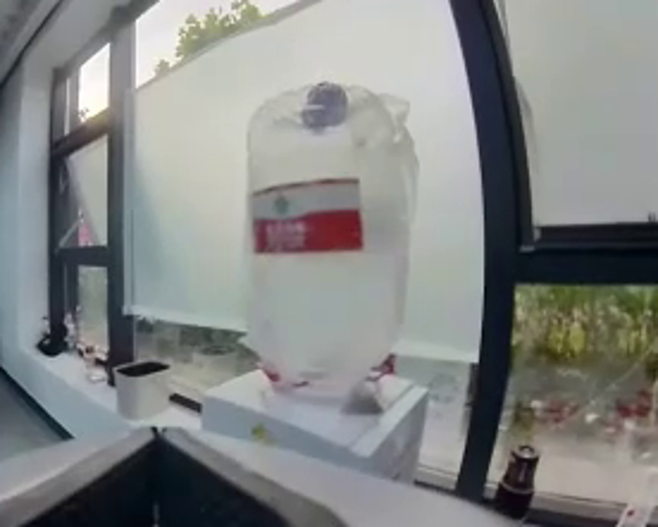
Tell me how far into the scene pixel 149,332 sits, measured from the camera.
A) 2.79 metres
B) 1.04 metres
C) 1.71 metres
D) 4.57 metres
C
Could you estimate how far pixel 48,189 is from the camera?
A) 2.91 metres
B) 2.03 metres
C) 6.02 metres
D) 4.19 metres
B
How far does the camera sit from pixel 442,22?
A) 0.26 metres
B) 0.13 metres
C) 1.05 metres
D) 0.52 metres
C
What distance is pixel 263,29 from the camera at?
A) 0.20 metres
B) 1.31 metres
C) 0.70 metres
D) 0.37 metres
B
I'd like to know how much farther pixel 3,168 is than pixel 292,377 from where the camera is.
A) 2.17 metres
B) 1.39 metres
B
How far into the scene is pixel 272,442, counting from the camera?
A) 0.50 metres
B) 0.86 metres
A
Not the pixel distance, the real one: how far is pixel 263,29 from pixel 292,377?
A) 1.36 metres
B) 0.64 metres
A
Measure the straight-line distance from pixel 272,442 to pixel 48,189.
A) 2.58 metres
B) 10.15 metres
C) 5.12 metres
A
